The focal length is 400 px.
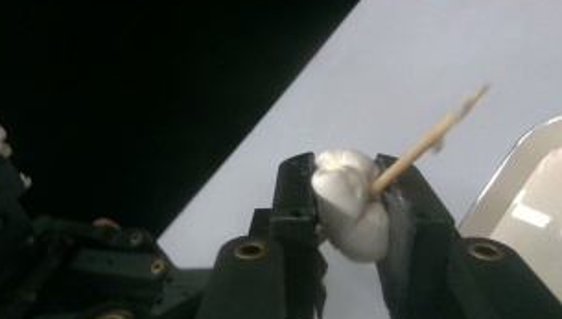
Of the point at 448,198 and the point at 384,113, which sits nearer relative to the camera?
the point at 448,198

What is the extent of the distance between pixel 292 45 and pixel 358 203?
101.1 centimetres

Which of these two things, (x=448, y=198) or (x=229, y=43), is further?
(x=229, y=43)

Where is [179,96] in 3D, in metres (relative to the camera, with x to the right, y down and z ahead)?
(-0.242, -0.151, 0.985)

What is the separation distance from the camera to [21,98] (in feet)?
2.90

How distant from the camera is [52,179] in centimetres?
94.7

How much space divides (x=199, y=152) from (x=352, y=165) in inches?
38.34

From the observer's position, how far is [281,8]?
3.330 ft

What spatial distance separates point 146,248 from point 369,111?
9.80 inches

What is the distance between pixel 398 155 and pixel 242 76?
30.60 inches

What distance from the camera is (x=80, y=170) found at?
37.81 inches

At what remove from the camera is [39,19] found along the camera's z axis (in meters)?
0.86

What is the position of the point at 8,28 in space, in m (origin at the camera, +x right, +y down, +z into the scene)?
(-0.550, -0.265, 0.845)

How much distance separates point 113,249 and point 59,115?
867 millimetres

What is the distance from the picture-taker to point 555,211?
19.8 centimetres

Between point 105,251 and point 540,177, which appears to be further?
point 540,177

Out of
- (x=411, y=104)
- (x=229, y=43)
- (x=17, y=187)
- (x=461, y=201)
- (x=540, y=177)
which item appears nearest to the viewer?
(x=17, y=187)

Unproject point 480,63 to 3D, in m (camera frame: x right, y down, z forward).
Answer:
(0.154, -0.074, 0.302)

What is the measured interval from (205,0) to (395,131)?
766 mm

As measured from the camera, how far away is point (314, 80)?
18.47 inches

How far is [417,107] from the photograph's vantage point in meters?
0.32

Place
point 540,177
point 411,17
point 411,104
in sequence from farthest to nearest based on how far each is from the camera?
1. point 411,17
2. point 411,104
3. point 540,177

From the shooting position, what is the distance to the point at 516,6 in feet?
1.02
